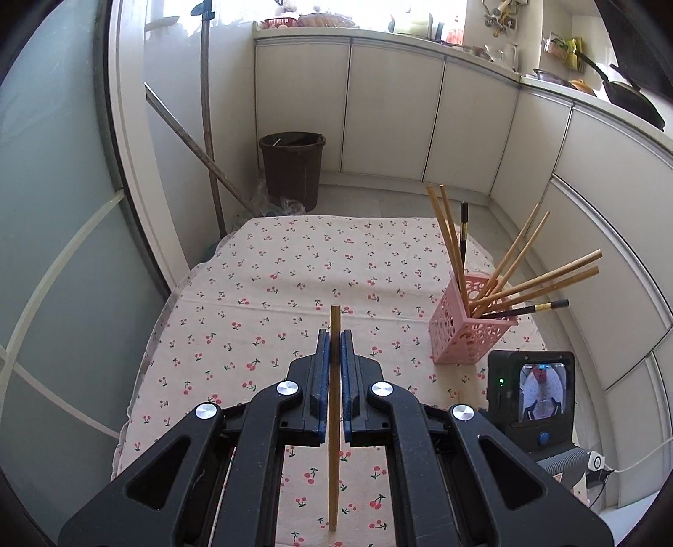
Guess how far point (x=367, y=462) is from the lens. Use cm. ~22 centimetres
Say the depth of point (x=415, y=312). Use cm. ~37 centimetres
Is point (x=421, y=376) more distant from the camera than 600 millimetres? No
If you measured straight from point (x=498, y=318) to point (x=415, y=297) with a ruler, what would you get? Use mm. ~145 millimetres
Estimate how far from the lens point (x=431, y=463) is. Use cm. ~5 centimetres
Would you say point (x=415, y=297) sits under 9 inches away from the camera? No
